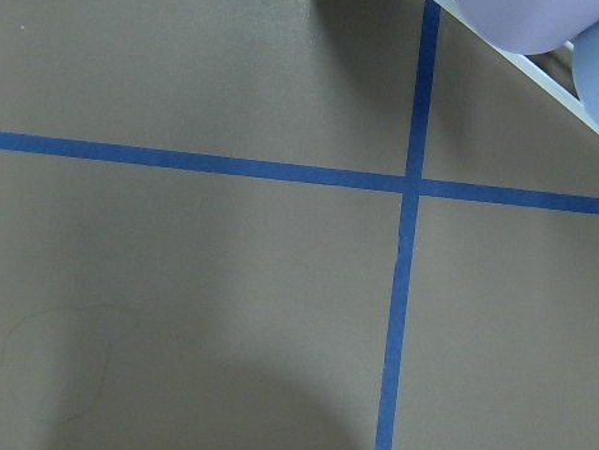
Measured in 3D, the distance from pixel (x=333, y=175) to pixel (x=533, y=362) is 16.6 cm.
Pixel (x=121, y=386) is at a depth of 35.0 cm.
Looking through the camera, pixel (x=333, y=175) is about 35.2 cm away.
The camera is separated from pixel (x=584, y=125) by 35.5 cm.
